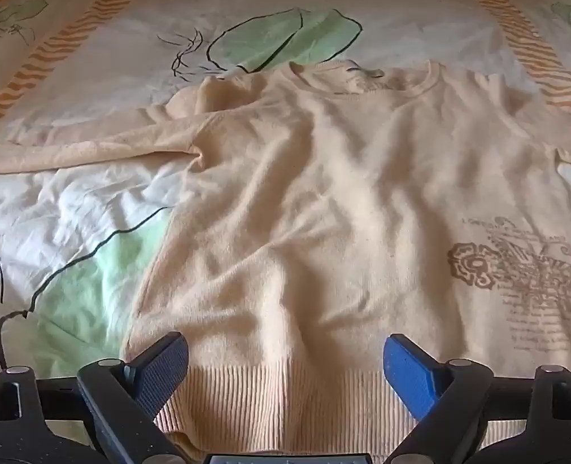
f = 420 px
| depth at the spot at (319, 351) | 9.7in. |
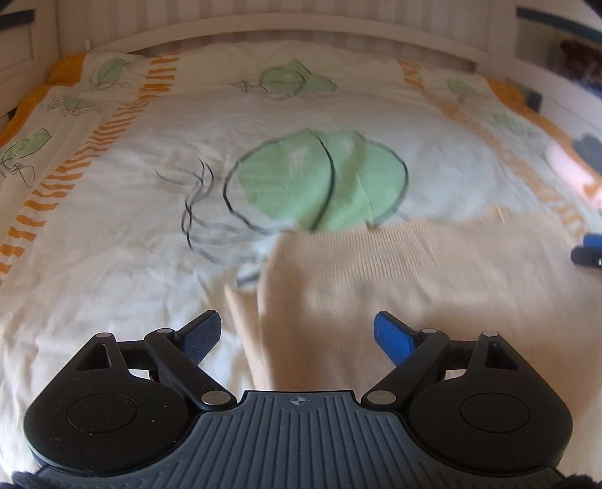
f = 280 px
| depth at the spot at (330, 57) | 29.4in. |
